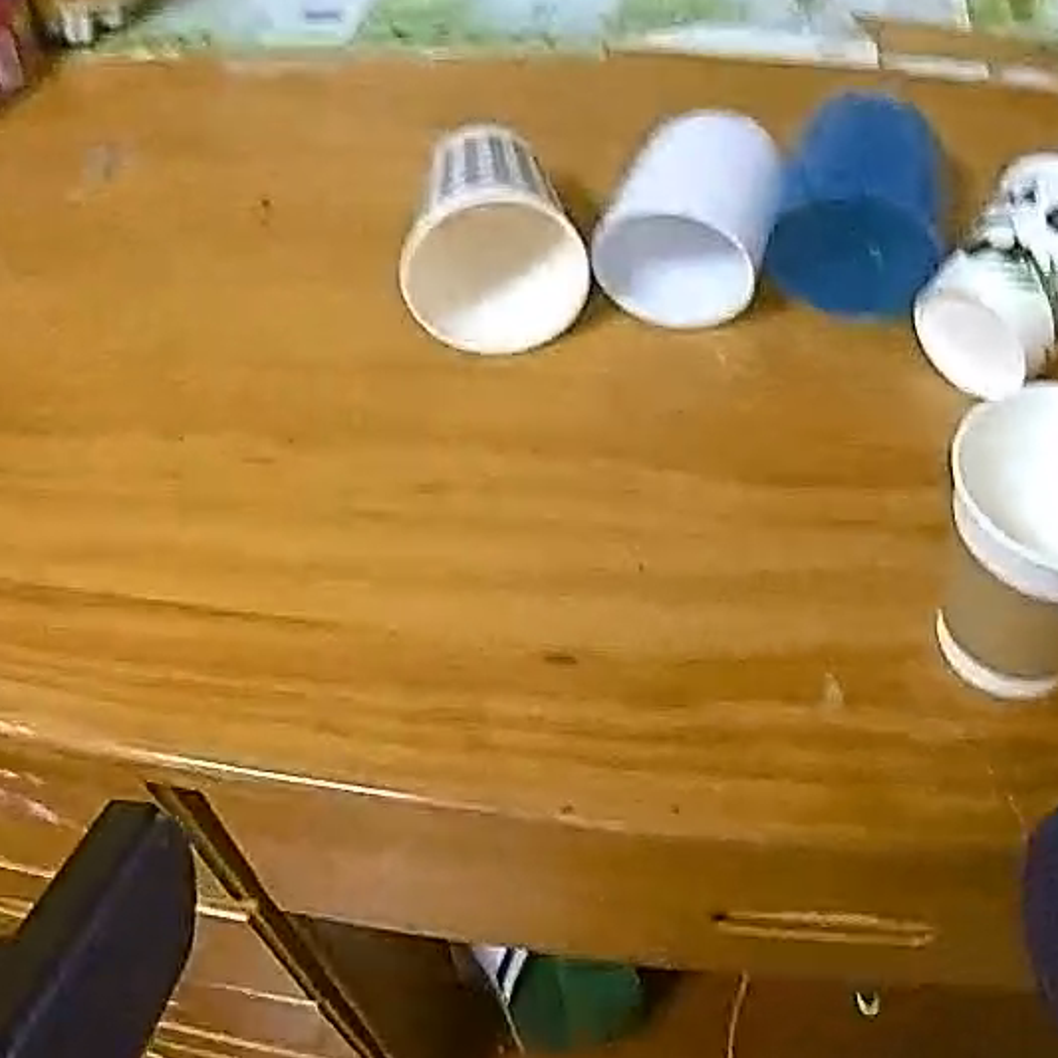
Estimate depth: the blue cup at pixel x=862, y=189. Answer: Depth: 0.465 m.
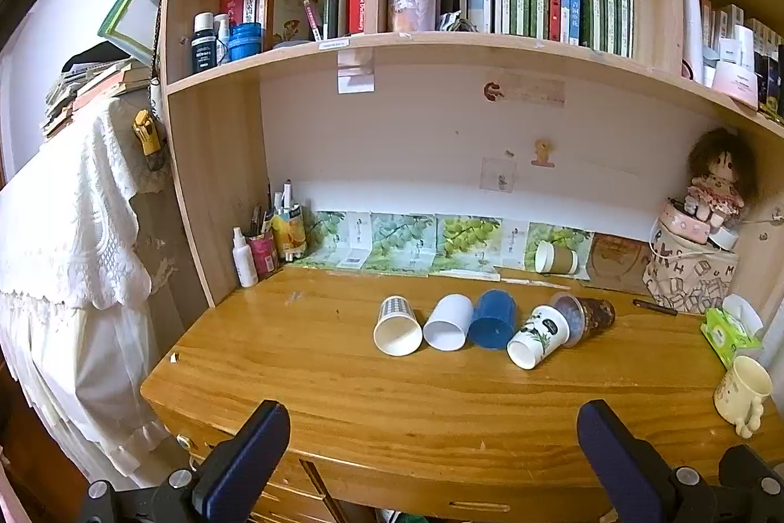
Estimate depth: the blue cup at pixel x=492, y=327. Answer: Depth: 0.534 m.
